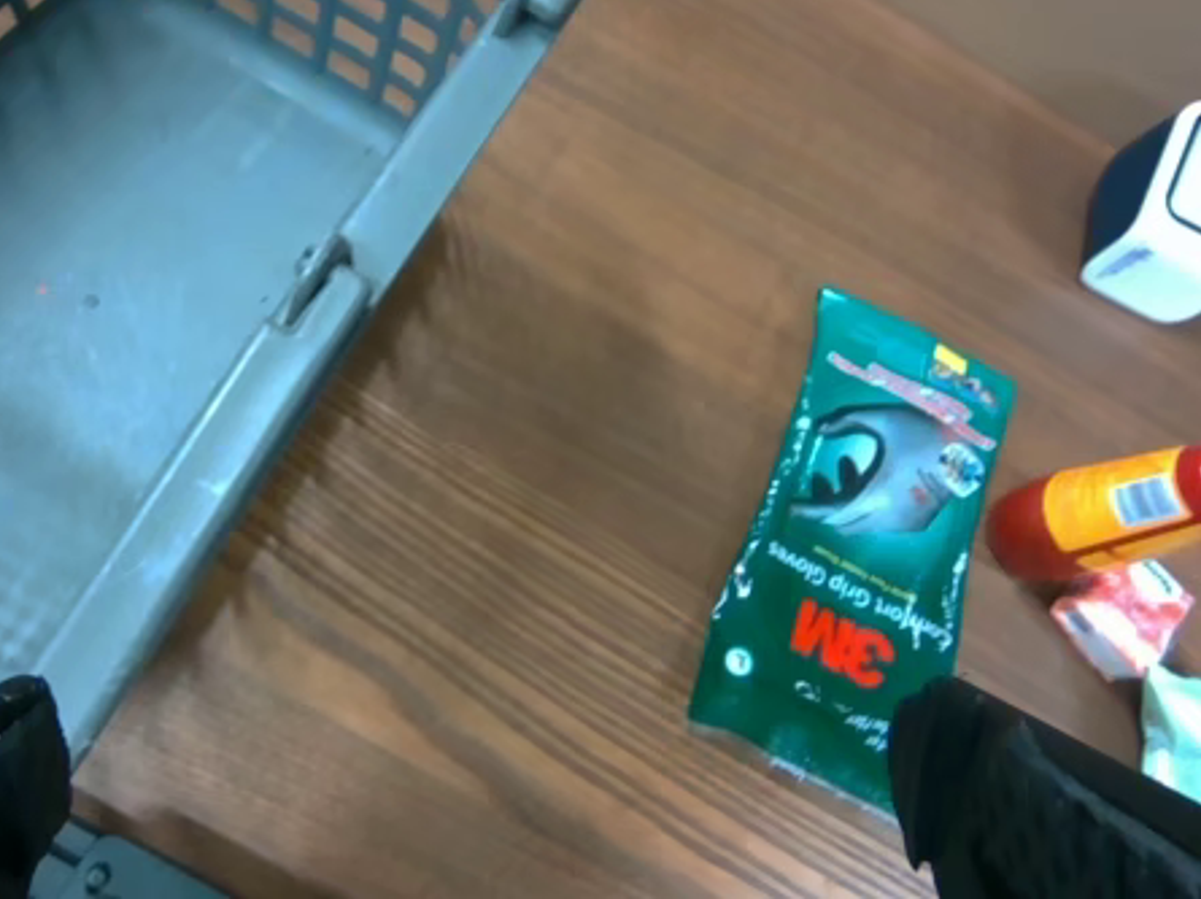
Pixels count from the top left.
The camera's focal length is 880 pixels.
(1) After rotating the frame by 180°, which direction from the green pouch seen at 840,606, left or right, would you look to find the sauce bottle seen at 1115,511?
Solution: left
(2) For the sauce bottle seen at 1115,511 to have a larger x coordinate than the green pouch seen at 840,606, which way must the x-axis increase across the image: right or left?
Solution: right
(3) Would the gripper need to open less wide for the green pouch seen at 840,606 than for the red packet seen at 1121,616?
Solution: no
(4) Would someone be mistaken to describe the green pouch seen at 840,606 as bigger than the red packet seen at 1121,616?
Solution: no
